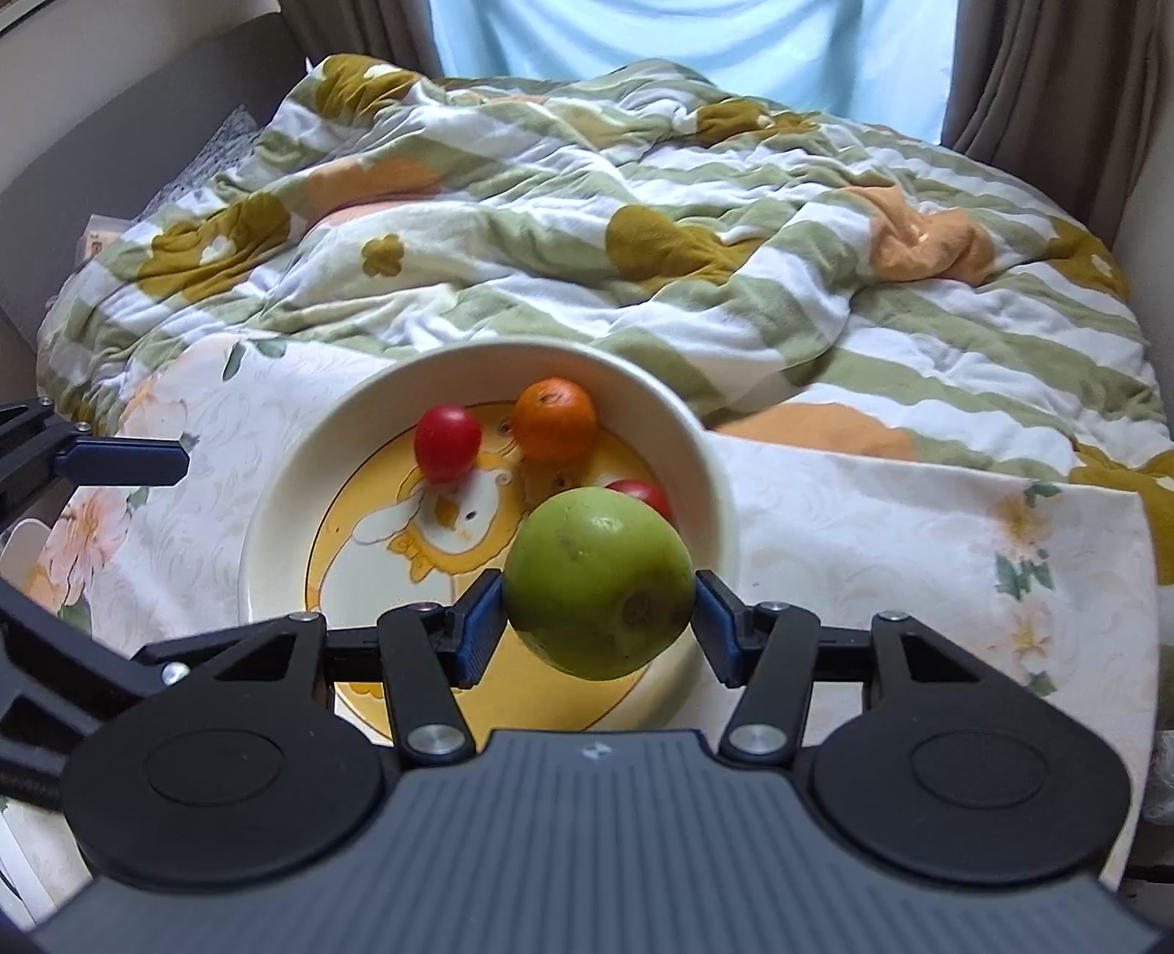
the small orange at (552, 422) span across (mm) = 35
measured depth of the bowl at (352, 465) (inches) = 9.4
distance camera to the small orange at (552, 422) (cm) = 21.7
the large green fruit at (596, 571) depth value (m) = 0.117
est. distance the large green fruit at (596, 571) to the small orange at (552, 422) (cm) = 10.8
